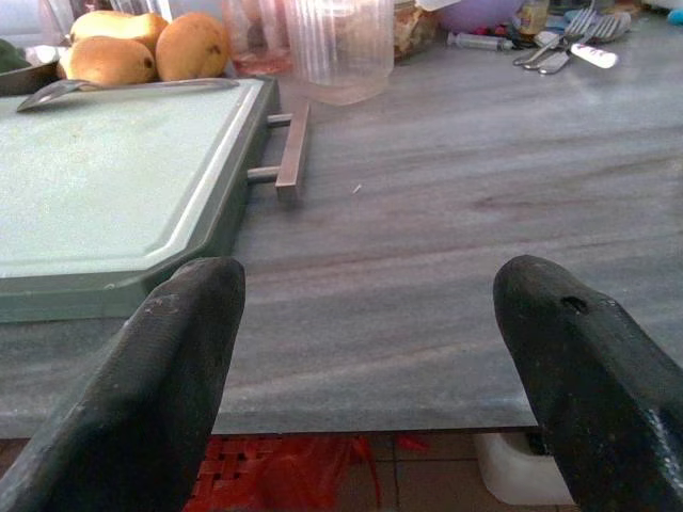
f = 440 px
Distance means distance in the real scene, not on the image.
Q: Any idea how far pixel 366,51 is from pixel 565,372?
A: 352 millimeters.
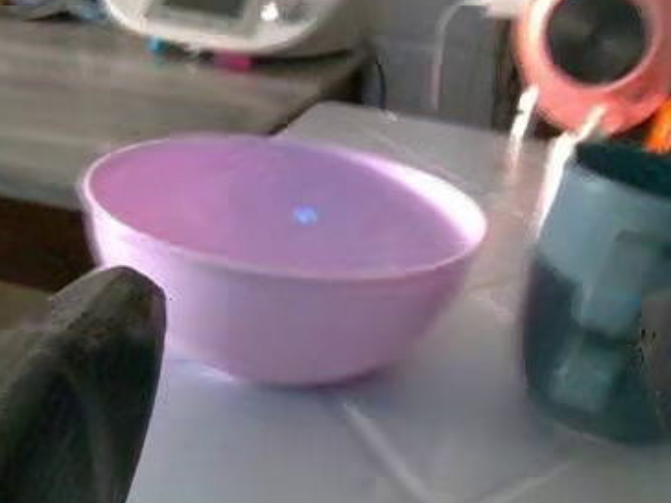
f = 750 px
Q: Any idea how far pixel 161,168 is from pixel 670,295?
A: 236 millimeters.
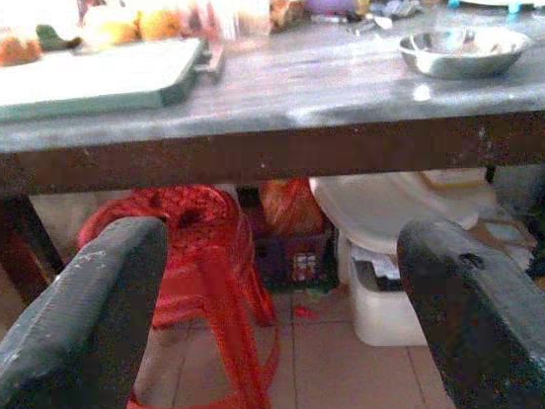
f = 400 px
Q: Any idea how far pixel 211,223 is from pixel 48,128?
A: 320 millimeters.
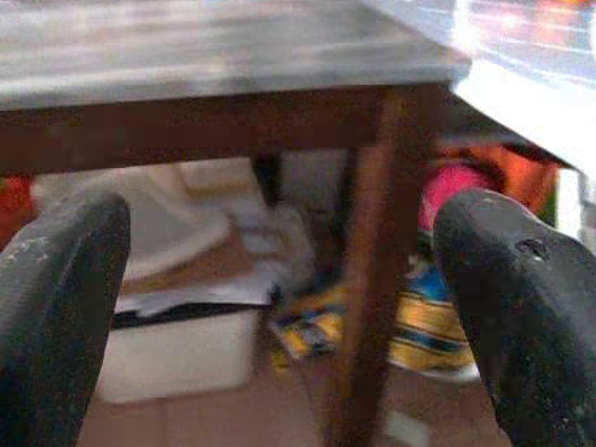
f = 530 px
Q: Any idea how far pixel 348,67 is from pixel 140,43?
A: 212 millimeters.
